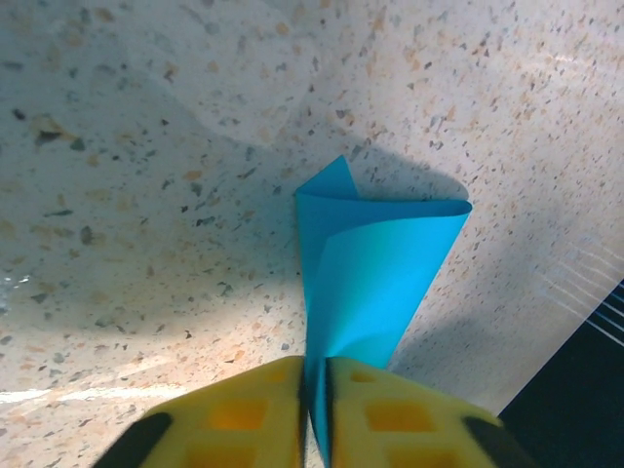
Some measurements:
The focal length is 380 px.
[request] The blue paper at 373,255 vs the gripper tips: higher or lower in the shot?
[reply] higher
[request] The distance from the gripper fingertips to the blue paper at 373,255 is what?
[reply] 40 millimetres
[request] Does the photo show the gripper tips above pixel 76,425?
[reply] yes
